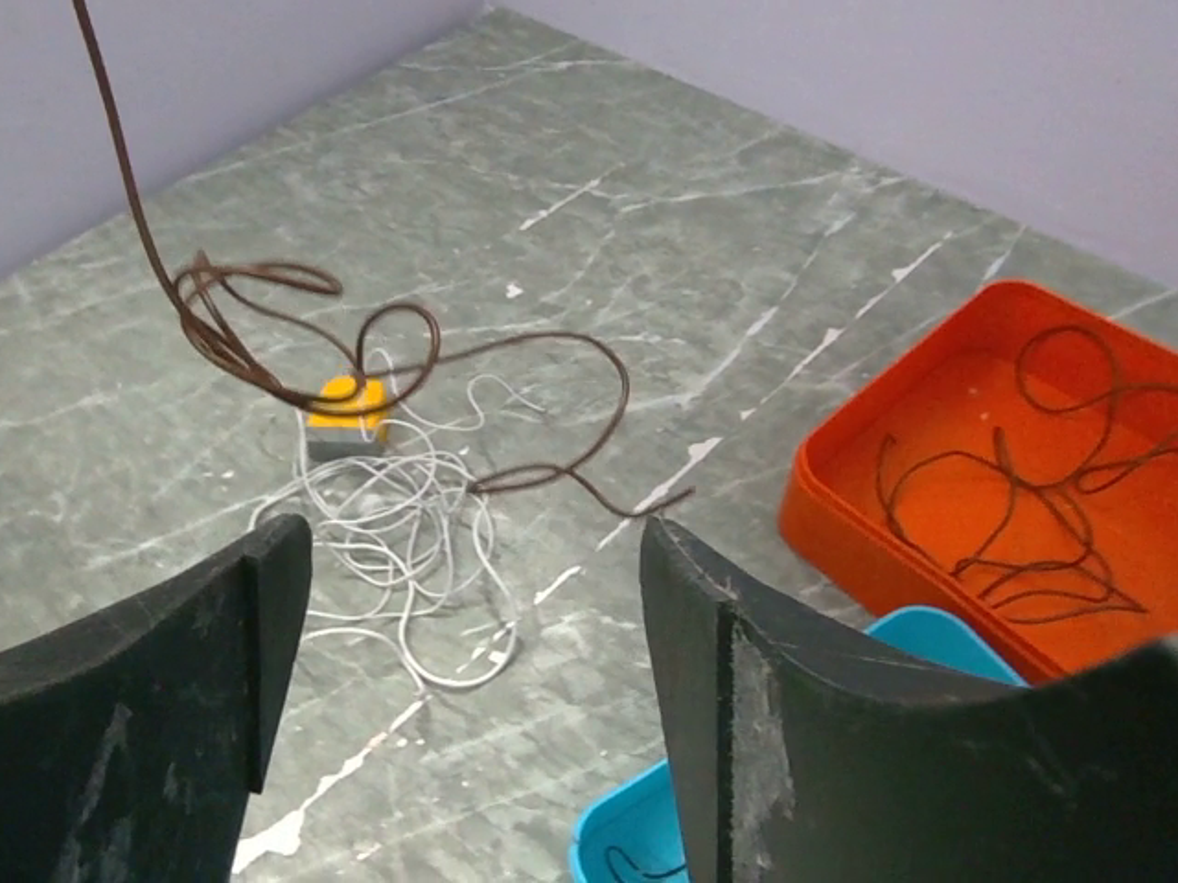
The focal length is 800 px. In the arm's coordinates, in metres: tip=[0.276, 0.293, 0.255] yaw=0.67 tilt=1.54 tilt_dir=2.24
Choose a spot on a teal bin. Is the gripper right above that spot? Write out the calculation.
Teal bin: at (628, 850)
Spot straight below the gripper: (555, 837)
Error right in the image ≈ 0.030 m
Error up in the image ≈ -0.007 m
Image right, in the arm's axes = (cos(yaw), sin(yaw)) = (cos(0.67), sin(0.67)) = (0.784, 0.621)
Image up, in the arm's axes = (-sin(yaw), cos(yaw)) = (-0.621, 0.784)
Move = error right * image right + error up * image up = 0.030 * (0.784, 0.621) + (-0.007) * (-0.621, 0.784) = (0.028, 0.013) m
Target = tip + move = (0.276, 0.293) + (0.028, 0.013) = (0.304, 0.306) m
Length of the move = sqrt(0.028^2 + 0.013^2) = 0.031 m
Lined up (within 0.02 m)? 0.031 >= 0.02, so no
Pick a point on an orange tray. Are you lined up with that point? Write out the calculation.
Orange tray: at (1169, 523)
Spot straight below the gripper: (555, 837)
Error right in the image ≈ 0.307 m
Error up in the image ≈ 0.130 m
Image right, in the arm's axes = (cos(yaw), sin(yaw)) = (cos(0.67), sin(0.67)) = (0.784, 0.621)
Image up, in the arm's axes = (-sin(yaw), cos(yaw)) = (-0.621, 0.784)
Move = error right * image right + error up * image up = 0.307 * (0.784, 0.621) + 0.130 * (-0.621, 0.784) = (0.160, 0.293) m
Target = tip + move = (0.276, 0.293) + (0.160, 0.293) = (0.436, 0.586) m
Length of the move = sqrt(0.160^2 + 0.293^2) = 0.334 m
Lined up (within 0.02 m)? 0.334 >= 0.02, so no
